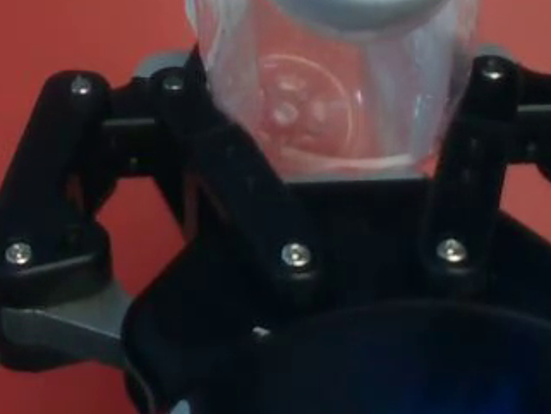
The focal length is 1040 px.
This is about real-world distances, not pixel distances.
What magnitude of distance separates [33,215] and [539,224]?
0.29 meters

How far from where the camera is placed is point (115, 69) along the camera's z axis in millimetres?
413

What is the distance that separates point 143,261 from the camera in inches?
16.00

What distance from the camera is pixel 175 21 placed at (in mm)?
415

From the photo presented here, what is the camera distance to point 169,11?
415mm

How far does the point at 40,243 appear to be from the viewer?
0.523 ft

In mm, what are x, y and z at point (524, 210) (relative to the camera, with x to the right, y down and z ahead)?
(95, 1, 414)

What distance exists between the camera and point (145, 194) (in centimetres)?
40.9

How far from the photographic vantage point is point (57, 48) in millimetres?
413

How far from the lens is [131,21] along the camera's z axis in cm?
41.5

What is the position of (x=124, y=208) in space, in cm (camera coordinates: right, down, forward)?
(-6.0, 0.1, 40.9)

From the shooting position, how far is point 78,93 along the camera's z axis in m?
0.18

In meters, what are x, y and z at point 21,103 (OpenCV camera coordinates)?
(-0.102, -0.041, 0.411)
